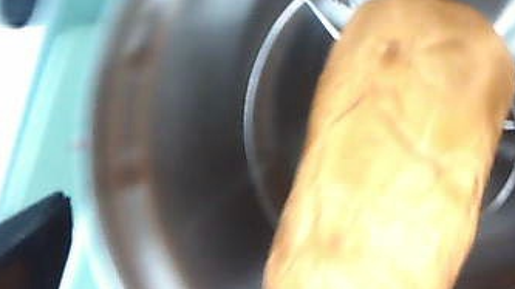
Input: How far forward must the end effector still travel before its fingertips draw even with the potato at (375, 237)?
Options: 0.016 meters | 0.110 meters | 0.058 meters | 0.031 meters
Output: 0.031 meters
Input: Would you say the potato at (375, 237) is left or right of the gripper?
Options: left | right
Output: right
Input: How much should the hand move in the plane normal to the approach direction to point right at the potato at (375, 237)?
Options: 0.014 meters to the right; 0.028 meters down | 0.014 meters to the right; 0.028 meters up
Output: 0.014 meters to the right; 0.028 meters down
